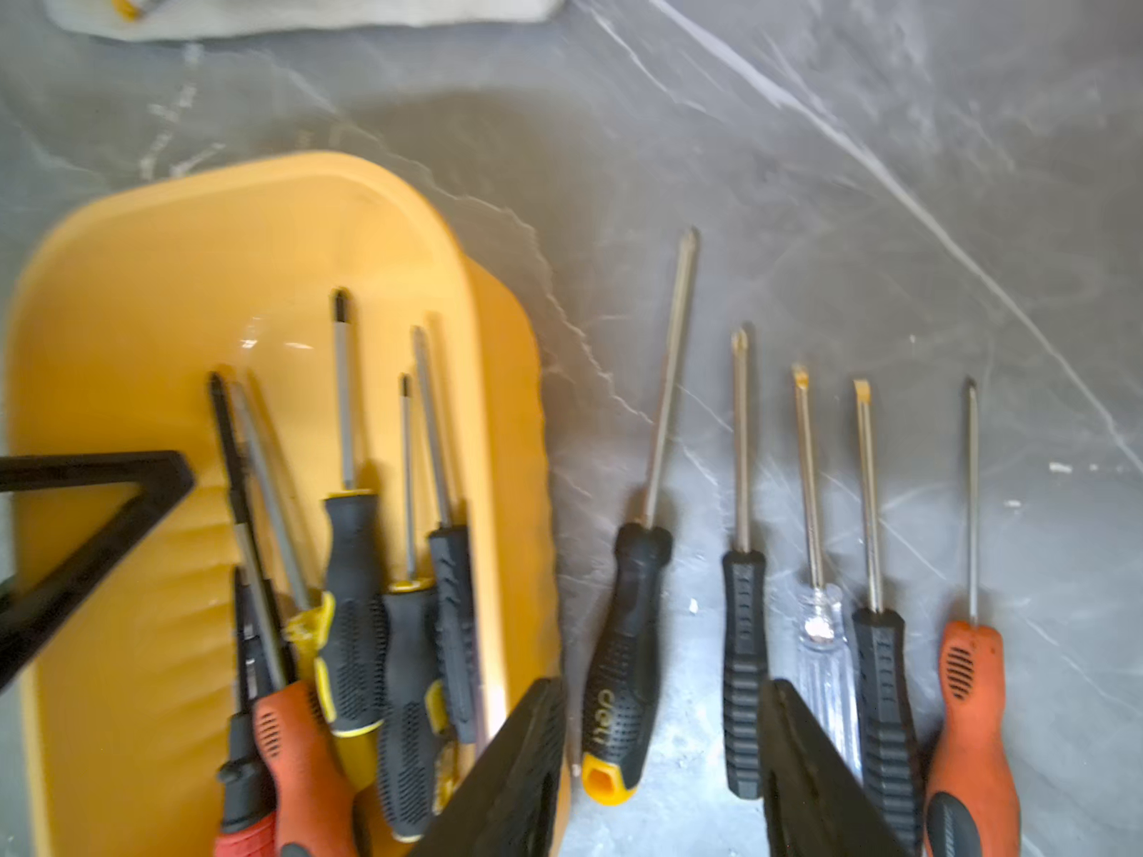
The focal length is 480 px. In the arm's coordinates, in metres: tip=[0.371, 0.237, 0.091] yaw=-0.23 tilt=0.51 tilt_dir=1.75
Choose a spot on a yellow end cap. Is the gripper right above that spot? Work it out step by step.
Yellow end cap: pixel (608, 782)
Where the gripper would land: (694, 579)
Gap right in the picture ~ -0.026 m
Gap up in the picture ~ -0.057 m
Picture right, in the arm's axes = (cos(yaw), sin(yaw)) = (cos(-0.23), sin(-0.23)) = (0.974, -0.228)
Picture up, in the arm's axes = (-sin(yaw), cos(yaw)) = (0.228, 0.974)
Move = gap right * picture right + gap up * picture up = -0.026 * (0.974, -0.228) + (-0.057) * (0.228, 0.974) = (-0.038, -0.050) m
New position = tip + move = (0.371, 0.237) + (-0.038, -0.050) = (0.333, 0.187) m
Distance to move = sqrt((-0.038)**2 + (-0.050)**2) = 0.063 m
Lined up (within 0.02 m)? 0.063 >= 0.02, so no
